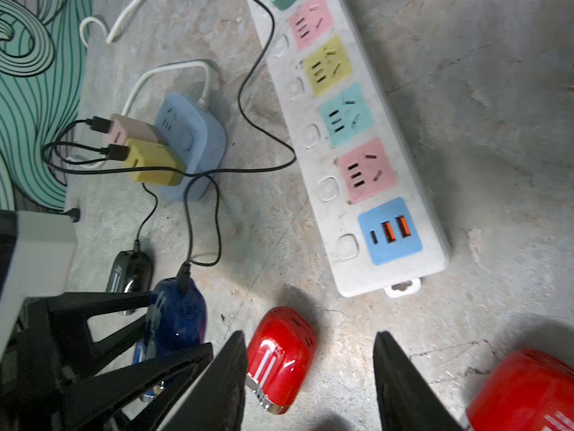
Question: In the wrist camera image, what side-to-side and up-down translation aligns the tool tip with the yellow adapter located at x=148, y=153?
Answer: The move is 0.155 m left and 0.003 m up.

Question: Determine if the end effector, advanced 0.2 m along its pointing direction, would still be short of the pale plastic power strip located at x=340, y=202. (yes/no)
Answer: no

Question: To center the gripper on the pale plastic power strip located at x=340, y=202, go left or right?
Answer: My answer: right.

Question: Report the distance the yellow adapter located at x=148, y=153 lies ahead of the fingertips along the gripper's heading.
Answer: The yellow adapter located at x=148, y=153 is 0.186 m ahead.

